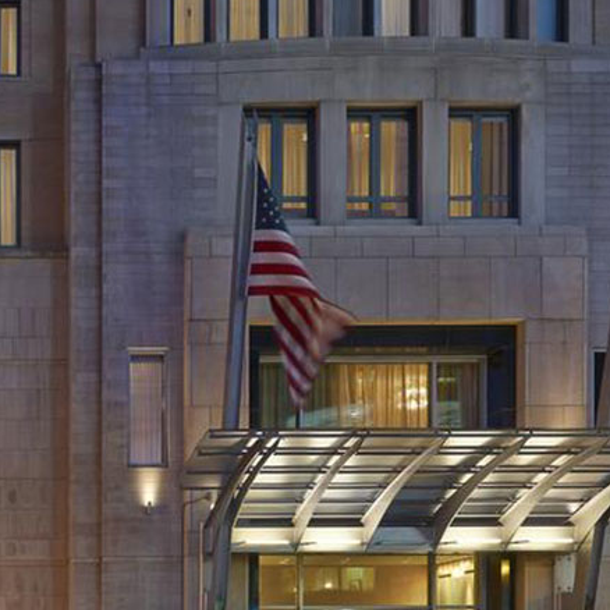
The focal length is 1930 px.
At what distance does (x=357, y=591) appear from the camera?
36.1 metres

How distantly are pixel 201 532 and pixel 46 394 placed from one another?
4164mm

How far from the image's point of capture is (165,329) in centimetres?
3578

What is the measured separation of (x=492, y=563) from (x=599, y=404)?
162 inches

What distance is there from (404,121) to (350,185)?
1.63 metres

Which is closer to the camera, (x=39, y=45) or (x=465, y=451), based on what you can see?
(x=465, y=451)

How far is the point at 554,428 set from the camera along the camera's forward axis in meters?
33.8

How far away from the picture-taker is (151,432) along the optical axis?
117 feet

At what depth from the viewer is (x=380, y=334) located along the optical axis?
35872 mm

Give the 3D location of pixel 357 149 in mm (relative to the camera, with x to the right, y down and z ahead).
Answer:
(980, -2925, 36441)

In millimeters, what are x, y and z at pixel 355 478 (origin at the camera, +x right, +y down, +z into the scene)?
(880, 3006, 33424)

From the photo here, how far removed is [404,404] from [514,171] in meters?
4.83

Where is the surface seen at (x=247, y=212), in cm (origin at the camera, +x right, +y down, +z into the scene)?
(-97, -156, 3243)

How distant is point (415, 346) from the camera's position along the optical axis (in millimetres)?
35903

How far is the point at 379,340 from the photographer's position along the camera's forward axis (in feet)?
118

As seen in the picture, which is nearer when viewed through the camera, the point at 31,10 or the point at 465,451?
the point at 465,451

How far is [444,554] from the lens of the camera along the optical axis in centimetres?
3637

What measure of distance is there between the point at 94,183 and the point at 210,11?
4.01 m

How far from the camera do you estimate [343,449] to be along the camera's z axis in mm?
30855

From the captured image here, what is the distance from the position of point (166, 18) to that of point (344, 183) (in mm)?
4817
